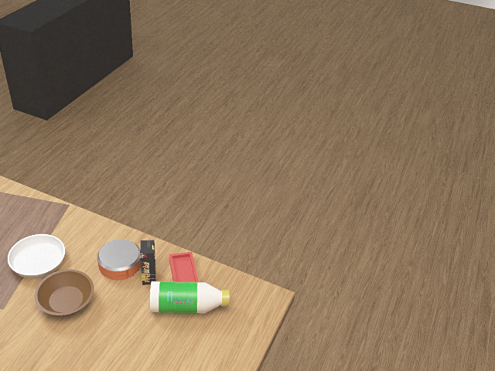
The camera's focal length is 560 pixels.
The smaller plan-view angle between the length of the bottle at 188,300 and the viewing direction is 83°.
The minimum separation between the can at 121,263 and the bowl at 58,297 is 3cm.
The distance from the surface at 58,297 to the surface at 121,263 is 13cm.
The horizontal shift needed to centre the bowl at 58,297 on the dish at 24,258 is 12cm.
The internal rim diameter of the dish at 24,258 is 10cm.
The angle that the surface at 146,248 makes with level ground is 0°.
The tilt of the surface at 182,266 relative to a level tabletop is 0°.
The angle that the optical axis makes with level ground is 40°.
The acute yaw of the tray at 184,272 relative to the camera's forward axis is 17°.
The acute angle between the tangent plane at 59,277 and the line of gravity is 38°.
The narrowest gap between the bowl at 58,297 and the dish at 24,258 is 2cm.
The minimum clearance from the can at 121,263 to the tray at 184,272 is 6cm.
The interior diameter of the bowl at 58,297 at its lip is 10cm.
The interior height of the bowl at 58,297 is 2cm.
